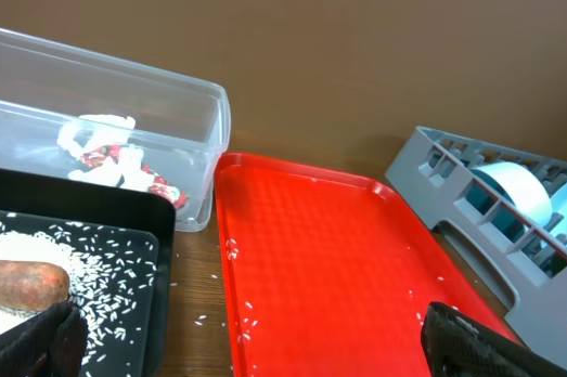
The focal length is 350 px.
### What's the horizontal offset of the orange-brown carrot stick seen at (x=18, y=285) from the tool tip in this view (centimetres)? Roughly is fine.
left 15

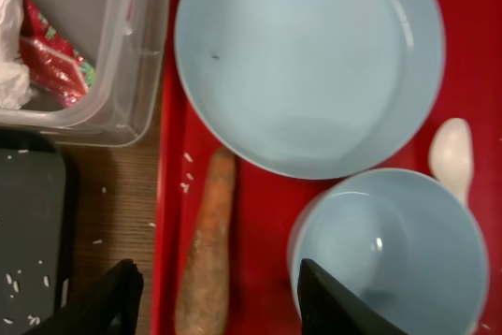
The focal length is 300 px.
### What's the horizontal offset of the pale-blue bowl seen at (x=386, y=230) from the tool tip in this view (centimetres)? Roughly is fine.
right 12

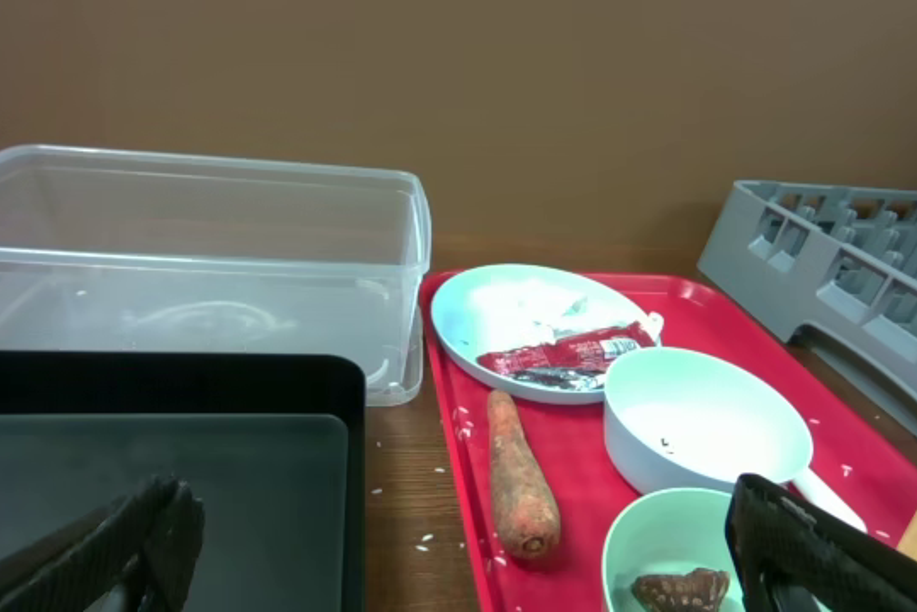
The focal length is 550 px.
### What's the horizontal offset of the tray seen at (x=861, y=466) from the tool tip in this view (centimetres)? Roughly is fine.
right 27

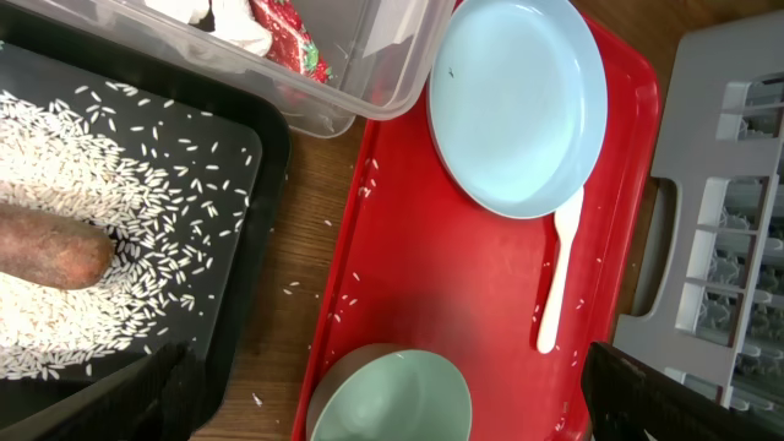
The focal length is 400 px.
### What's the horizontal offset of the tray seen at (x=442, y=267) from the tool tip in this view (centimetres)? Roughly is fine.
right 4

